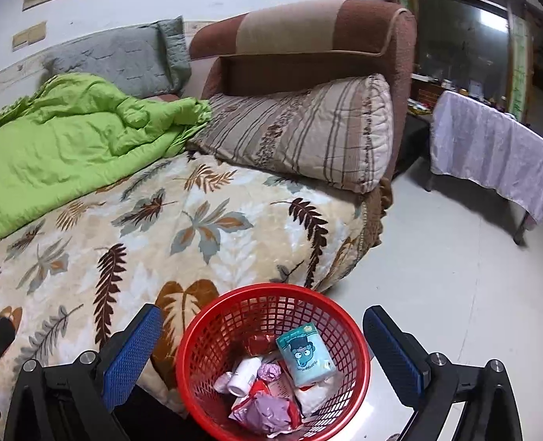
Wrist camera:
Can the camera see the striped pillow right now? Yes
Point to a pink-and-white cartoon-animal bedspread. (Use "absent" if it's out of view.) absent
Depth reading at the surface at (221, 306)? 28.0cm
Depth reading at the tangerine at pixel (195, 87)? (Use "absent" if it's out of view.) absent
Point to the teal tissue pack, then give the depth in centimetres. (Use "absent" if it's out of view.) (305, 353), 25.9cm
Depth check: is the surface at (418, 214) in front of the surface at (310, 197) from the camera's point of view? No
